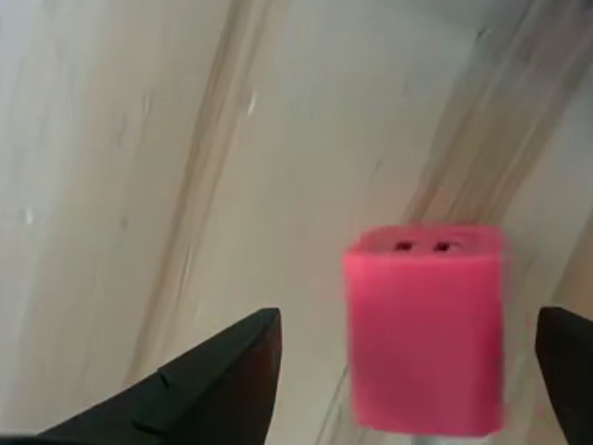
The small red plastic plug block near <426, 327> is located 0.2 inches from the end effector's fingertips.
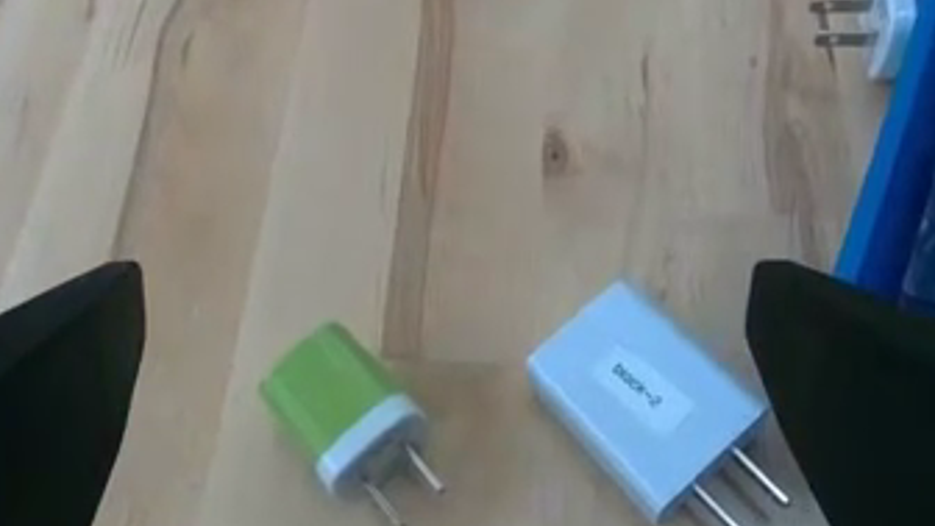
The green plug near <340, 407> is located 4.9 inches from the end effector's fingertips.
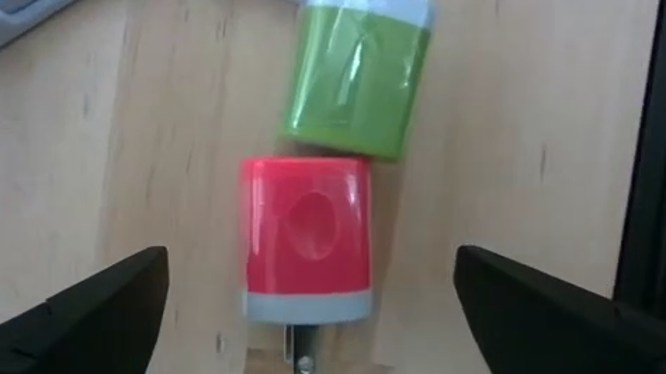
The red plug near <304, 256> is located 0.7 inches from the end effector's fingertips.
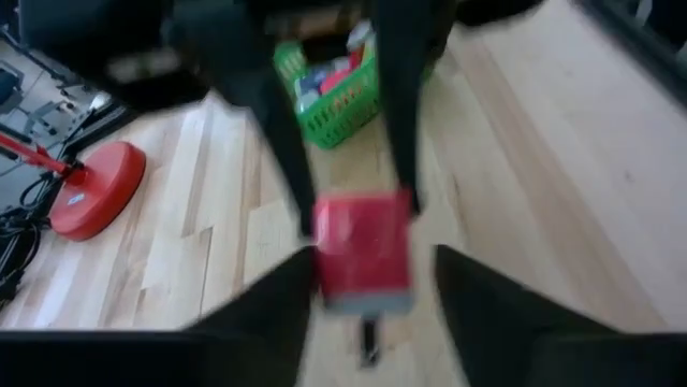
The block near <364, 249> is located 0.7 inches from the end effector's fingertips.
